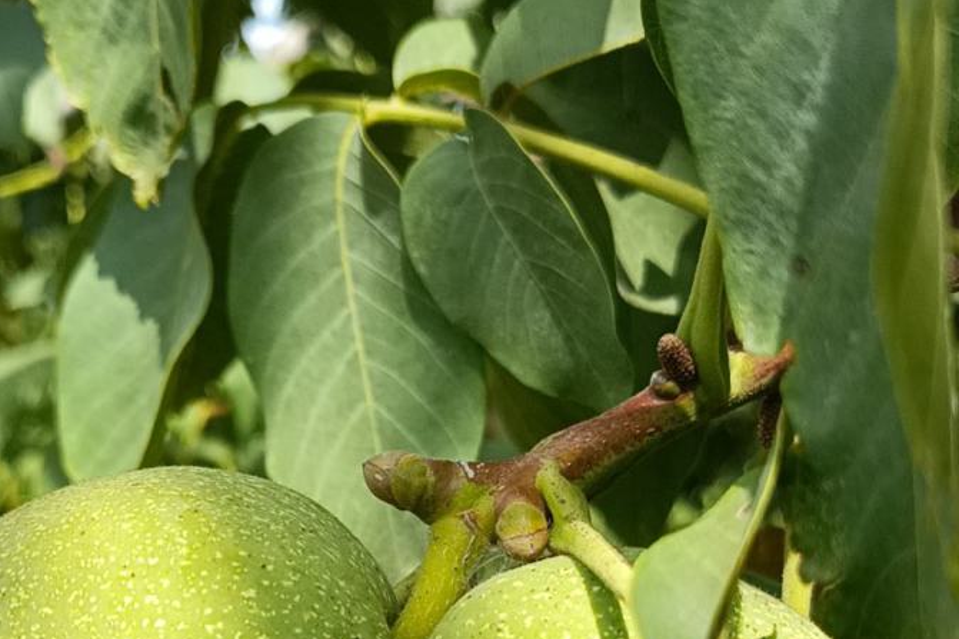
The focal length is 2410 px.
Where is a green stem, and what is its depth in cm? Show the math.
Pixel: (515, 130)
Edges: (255, 106), (706, 199)
Apparent span = sqrt((706 - 255)^2 + (199 - 106)^2) = 460 px
Physical span: about 5.3 cm
Depth = focal length * physical span / apparent span = 2410 * 5.3 / 460 = 27.8 cm
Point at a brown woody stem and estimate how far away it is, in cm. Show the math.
Pixel: (563, 455)
Edges: (398, 508), (791, 362)
Apparent span = sqrt((791 - 398)^2 + (508 - 362)^2) = 419 px
Physical span: about 4.1 cm
Depth = focal length * physical span / apparent span = 2410 * 4.1 / 419 = 23.6 cm
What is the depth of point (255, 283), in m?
0.29
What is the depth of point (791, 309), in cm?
18.5
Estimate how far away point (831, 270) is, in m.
0.18
